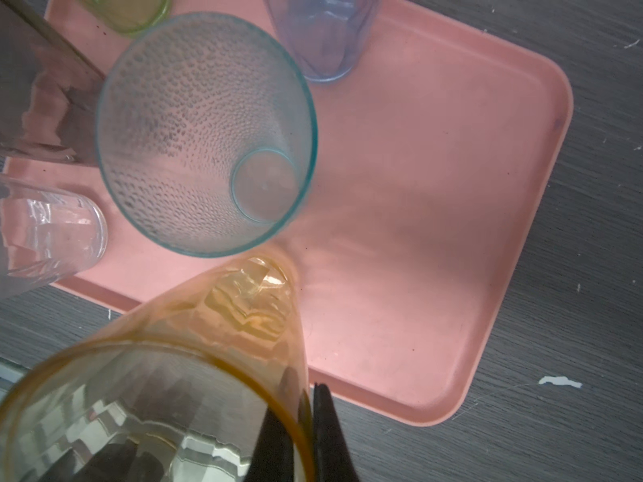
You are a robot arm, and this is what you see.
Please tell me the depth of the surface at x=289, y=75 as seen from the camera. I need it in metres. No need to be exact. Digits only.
0.10

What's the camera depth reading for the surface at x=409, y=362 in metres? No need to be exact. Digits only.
0.22

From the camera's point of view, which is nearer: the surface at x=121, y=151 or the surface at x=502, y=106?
surface at x=121, y=151

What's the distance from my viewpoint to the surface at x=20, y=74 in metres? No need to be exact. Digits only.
0.12

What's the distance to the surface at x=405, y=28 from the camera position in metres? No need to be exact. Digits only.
0.20

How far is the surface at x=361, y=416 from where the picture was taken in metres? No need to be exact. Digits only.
0.22

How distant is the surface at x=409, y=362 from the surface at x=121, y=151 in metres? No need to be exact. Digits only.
0.22

